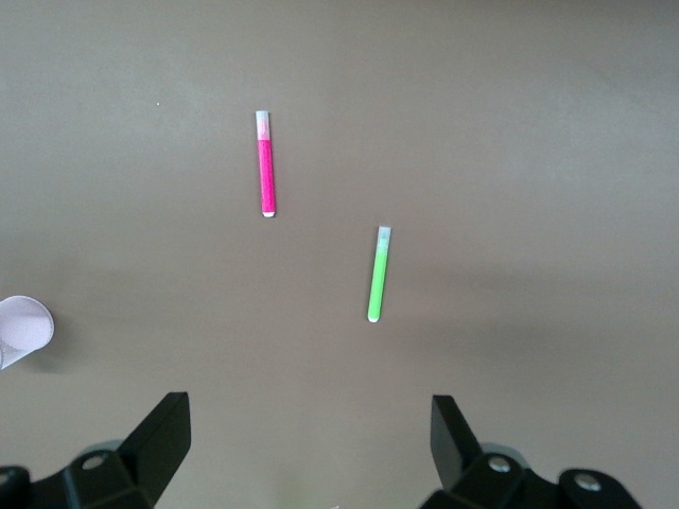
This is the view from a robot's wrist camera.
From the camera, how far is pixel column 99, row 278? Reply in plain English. Depth: 22.2 in.
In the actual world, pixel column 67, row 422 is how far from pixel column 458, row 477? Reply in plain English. Best guess: 27.4 in.
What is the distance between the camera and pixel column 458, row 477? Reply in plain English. 4.3 in.
